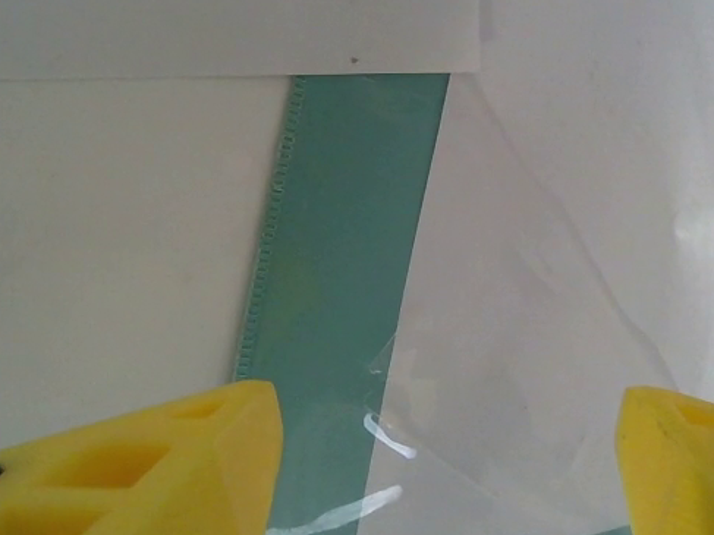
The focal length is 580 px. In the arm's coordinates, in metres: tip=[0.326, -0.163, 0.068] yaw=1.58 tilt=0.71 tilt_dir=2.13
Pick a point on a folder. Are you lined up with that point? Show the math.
Folder: at (345, 223)
Going straight down, the gripper lands at: (314, 324)
Offset right in the image ≈ 0.009 m
Offset up in the image ≈ 0.024 m
Image right, in the arm's axes = (cos(yaw), sin(yaw)) = (cos(1.58), sin(1.58)) = (-0.009, 1.000)
Image up, in the arm's axes = (-sin(yaw), cos(yaw)) = (-1.000, -0.009)
Move = offset right × image right + offset up × image up = 0.009 × (-0.009, 1.000) + 0.024 × (-1.000, -0.009) = (-0.024, 0.009) m
New position = tip + move = (0.326, -0.163) + (-0.024, 0.009) = (0.302, -0.154) m
Distance to move = √((-0.024)² + 0.009²) = 0.026 m
Lined up (within 0.02 m)? 0.026 ≥ 0.02, so no
